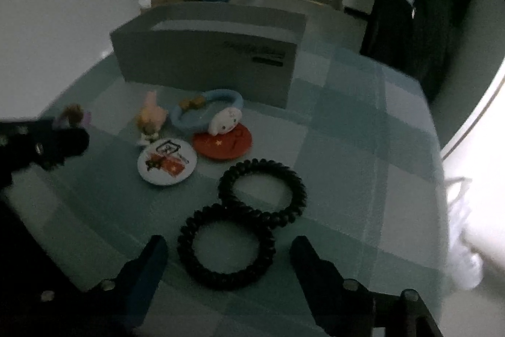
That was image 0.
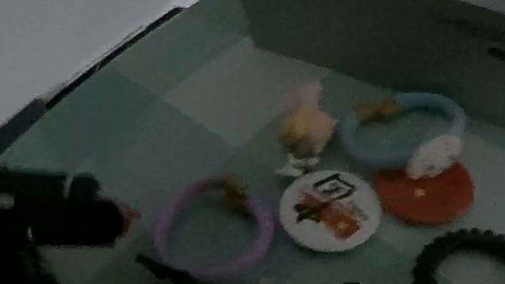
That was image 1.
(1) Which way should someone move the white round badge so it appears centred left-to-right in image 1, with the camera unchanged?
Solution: Left
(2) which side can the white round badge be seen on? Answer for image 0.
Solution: Left
